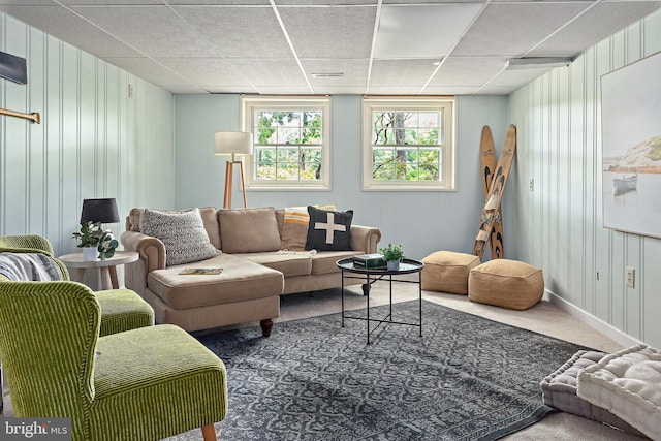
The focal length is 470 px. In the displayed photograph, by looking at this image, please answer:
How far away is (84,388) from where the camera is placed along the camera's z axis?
1.44 m

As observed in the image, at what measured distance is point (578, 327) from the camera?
3633mm

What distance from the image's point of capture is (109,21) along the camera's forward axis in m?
3.12

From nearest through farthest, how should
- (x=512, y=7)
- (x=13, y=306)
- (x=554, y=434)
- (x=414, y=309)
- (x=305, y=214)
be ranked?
1. (x=13, y=306)
2. (x=554, y=434)
3. (x=512, y=7)
4. (x=414, y=309)
5. (x=305, y=214)

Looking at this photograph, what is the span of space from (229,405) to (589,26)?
10.7 ft

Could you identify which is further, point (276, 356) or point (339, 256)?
point (339, 256)

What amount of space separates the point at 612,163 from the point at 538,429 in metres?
2.14

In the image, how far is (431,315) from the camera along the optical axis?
3906 mm

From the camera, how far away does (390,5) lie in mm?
2832

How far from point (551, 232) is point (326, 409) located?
3190mm

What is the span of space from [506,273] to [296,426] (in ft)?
9.21

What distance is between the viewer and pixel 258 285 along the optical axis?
3.29 metres

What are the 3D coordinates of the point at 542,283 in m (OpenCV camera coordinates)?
(1.96, 0.58, 4.35)

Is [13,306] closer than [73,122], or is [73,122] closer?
[13,306]

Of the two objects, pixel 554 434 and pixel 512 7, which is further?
pixel 512 7

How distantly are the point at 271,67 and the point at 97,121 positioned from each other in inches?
62.4

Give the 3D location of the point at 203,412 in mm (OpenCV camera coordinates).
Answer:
(-445, 675, 1659)

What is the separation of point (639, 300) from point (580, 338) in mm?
474

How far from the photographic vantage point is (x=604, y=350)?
312 centimetres

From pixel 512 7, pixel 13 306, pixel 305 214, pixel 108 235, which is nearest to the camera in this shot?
pixel 13 306

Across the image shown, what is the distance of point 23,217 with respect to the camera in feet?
10.6

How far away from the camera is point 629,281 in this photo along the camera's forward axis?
323cm

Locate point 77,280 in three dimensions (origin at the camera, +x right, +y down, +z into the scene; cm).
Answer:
(-183, 43, 341)
